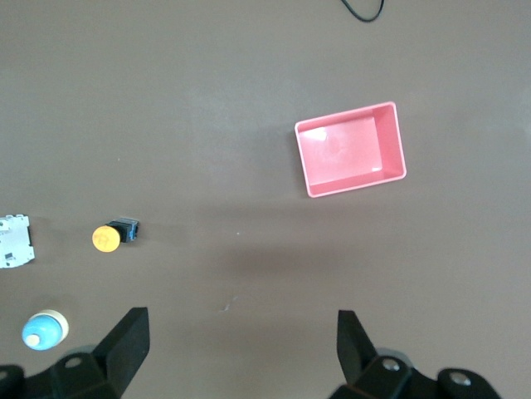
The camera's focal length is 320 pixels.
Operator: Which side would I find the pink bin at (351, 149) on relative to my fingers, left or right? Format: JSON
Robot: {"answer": "right"}
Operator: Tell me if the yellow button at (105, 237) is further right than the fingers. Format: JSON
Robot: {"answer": false}
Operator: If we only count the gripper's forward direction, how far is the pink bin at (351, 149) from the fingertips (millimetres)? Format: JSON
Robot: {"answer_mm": 372}
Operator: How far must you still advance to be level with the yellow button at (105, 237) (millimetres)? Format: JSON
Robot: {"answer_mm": 298}
